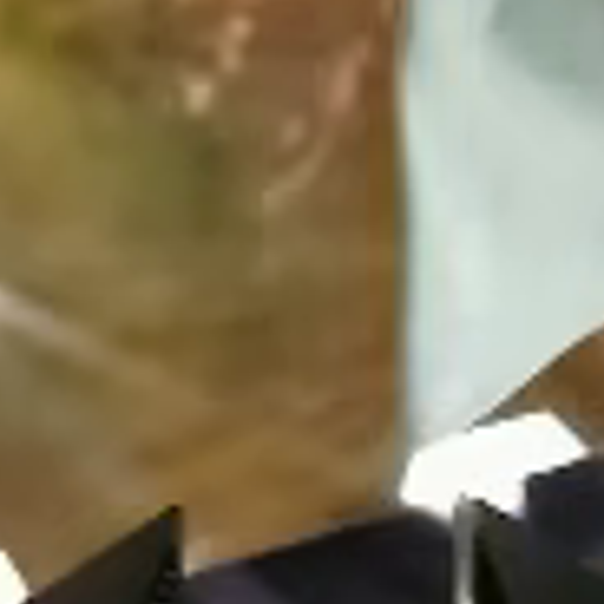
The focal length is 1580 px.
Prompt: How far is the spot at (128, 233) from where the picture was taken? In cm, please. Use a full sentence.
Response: From where the picture was taken, the spot at (128, 233) is about 26 centimetres away.

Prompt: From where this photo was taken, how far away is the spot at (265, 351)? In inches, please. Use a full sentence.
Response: In camera coordinates, the spot at (265, 351) has a depth of 12 inches.

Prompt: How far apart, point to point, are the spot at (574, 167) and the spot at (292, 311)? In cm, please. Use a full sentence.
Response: The actual distance between the spot at (574, 167) and the spot at (292, 311) is close to 7 centimetres.

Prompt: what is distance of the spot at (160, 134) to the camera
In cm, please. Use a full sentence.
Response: The estimated depth of the spot at (160, 134) from the camera is 25 centimetres.

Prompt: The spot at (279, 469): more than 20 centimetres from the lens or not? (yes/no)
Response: yes

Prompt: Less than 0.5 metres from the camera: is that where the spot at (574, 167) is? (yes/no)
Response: yes

